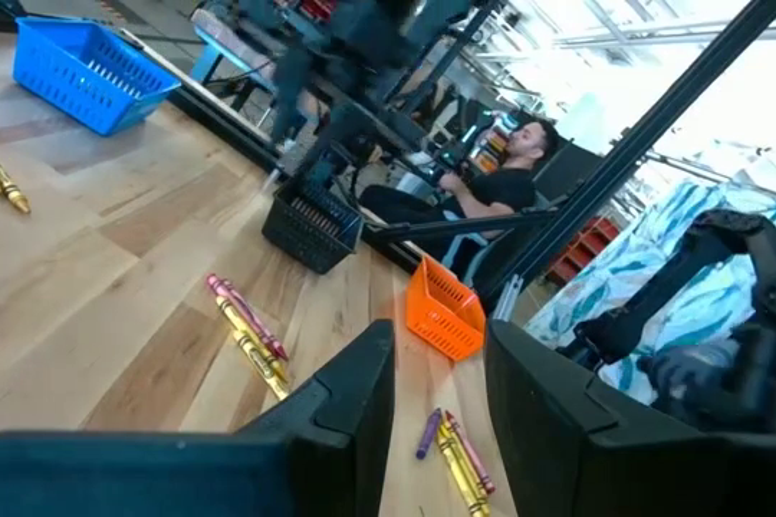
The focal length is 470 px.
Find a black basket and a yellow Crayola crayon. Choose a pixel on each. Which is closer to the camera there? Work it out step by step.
Black basket: at (311, 227), depth ≈ 52.7 cm
Yellow Crayola crayon: at (15, 194), depth ≈ 32.1 cm
Depths: 32.1 < 52.7
Closer to the camera: yellow Crayola crayon
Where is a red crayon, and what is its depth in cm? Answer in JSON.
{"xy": [451, 421], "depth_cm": 48.3}
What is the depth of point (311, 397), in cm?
6.7
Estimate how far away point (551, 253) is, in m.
0.77
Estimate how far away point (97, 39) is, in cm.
54.2
